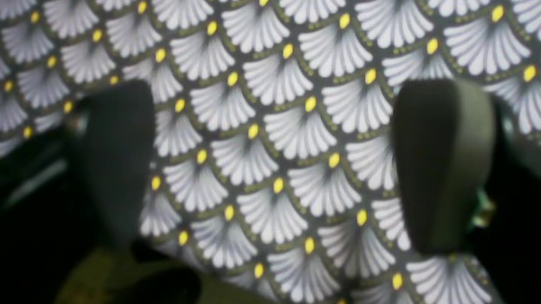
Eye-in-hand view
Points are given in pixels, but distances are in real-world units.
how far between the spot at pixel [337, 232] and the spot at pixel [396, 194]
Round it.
Estimated: 3 cm.
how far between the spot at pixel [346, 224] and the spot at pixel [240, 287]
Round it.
Estimated: 6 cm.
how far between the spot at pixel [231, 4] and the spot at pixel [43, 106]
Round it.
Estimated: 11 cm.
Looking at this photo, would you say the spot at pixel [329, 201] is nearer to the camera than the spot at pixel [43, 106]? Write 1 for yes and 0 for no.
1
